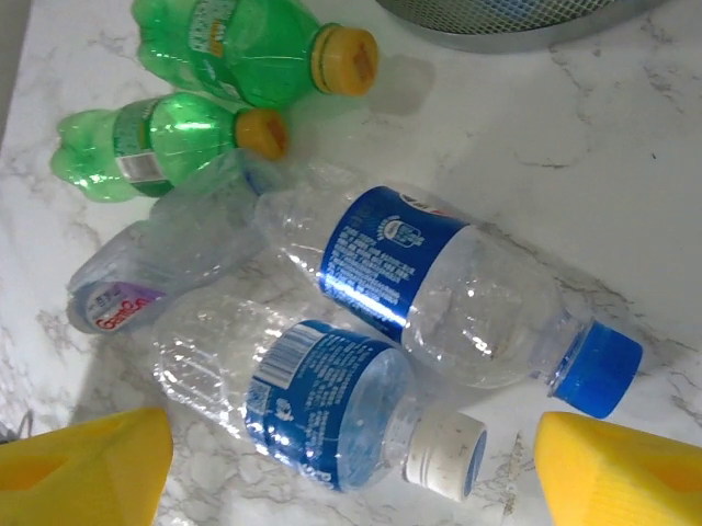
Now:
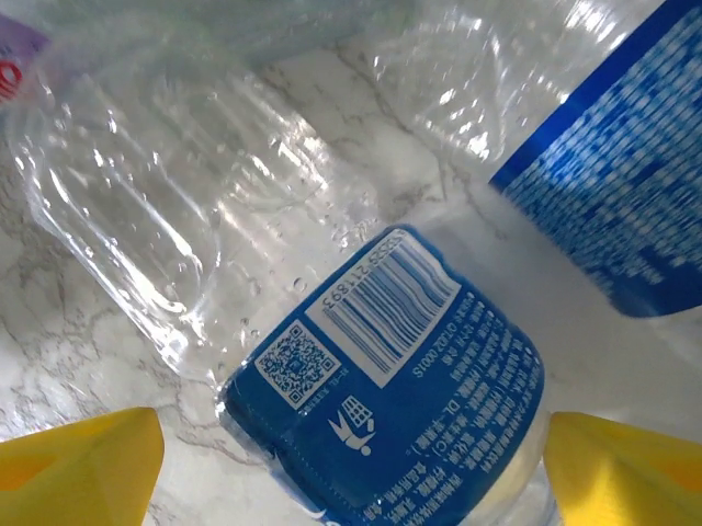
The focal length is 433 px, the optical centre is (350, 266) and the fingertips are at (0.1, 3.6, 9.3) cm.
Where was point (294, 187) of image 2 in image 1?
[251, 326]
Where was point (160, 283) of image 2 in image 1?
[210, 395]
